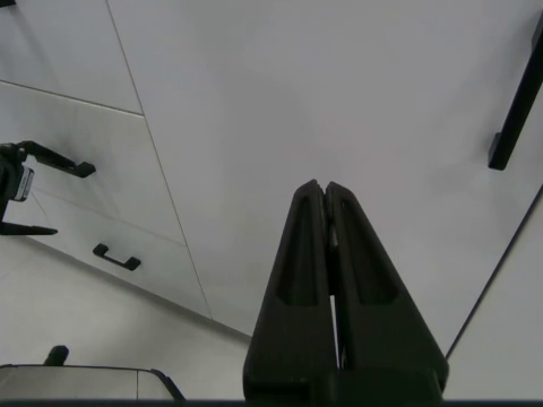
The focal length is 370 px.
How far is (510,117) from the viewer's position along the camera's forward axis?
0.709 ft

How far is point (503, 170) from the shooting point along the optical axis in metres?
0.258

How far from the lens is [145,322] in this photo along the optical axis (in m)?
0.807

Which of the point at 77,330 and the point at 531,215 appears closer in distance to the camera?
the point at 531,215

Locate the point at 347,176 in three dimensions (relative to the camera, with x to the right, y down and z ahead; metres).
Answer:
(0.070, -0.024, 0.331)

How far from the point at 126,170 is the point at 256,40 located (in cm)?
28.9

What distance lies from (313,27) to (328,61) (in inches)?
1.00

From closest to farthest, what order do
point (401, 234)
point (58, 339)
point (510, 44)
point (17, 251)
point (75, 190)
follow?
point (510, 44) → point (401, 234) → point (75, 190) → point (58, 339) → point (17, 251)

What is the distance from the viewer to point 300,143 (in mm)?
330

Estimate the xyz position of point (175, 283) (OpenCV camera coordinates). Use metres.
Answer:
(-0.166, 0.140, 0.661)

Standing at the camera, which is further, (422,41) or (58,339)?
(58,339)

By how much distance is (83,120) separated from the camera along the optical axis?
47.0 centimetres

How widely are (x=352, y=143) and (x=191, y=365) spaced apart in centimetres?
60.6

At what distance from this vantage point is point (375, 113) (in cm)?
27.8

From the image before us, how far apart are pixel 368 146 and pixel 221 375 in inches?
23.02

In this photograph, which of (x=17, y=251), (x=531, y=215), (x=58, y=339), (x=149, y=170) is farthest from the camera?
(x=17, y=251)

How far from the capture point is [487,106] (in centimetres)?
23.6

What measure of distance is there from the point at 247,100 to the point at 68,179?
403 mm

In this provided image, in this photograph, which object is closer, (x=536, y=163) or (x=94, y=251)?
(x=536, y=163)

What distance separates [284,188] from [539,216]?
224 millimetres

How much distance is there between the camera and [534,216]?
271 mm

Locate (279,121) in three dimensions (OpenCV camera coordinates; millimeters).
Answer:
(8, -72, 325)

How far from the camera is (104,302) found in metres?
0.856
